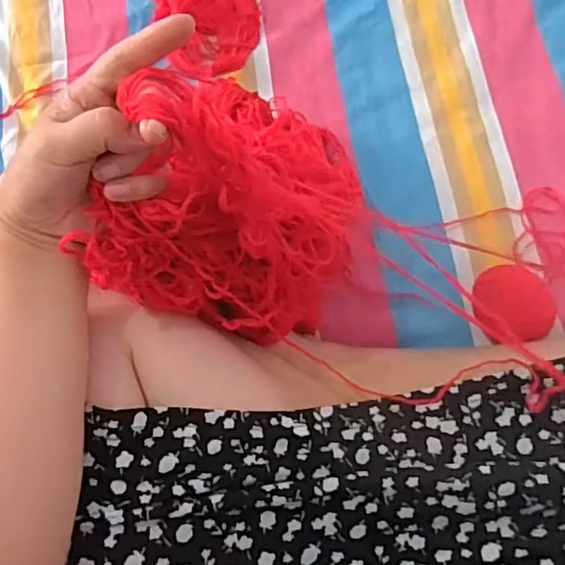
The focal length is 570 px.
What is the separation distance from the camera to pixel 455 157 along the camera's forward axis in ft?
1.78

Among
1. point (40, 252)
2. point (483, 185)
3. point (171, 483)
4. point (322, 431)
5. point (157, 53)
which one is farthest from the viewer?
point (483, 185)

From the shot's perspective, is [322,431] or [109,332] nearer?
[109,332]

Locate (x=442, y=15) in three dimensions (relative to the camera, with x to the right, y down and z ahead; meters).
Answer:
(0.161, -0.271, 0.571)

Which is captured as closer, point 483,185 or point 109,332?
point 109,332

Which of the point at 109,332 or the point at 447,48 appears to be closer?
the point at 109,332

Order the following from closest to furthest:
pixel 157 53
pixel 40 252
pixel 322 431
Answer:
pixel 157 53
pixel 40 252
pixel 322 431

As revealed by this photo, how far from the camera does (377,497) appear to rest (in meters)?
0.36

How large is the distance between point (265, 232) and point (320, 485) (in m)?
0.15

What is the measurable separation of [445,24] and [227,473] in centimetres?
47.9

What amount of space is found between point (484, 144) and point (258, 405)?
34.2cm

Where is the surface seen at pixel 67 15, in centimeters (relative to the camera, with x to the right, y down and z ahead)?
(-22.1, -27.4, 54.4)

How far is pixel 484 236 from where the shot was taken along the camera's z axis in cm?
53.4

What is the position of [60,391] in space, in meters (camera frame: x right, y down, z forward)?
(-0.120, 0.058, 0.301)

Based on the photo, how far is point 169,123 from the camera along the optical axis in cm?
25.8

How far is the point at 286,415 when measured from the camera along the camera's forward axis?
387 mm

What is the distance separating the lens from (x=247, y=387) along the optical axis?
1.247 ft

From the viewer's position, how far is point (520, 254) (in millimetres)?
533

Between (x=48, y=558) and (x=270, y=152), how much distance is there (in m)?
0.27

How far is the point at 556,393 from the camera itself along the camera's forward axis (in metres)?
0.39

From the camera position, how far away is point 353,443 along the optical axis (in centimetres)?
39.2

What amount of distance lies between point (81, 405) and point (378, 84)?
414 mm

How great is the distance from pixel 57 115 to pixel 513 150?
0.43 m
